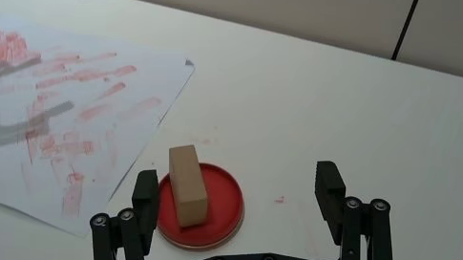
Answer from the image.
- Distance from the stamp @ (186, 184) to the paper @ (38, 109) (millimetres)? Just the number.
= 185
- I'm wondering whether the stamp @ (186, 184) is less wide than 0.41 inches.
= no
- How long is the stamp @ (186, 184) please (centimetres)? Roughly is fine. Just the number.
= 5
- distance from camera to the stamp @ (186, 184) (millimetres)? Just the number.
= 239
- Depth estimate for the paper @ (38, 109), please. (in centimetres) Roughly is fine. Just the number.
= 34
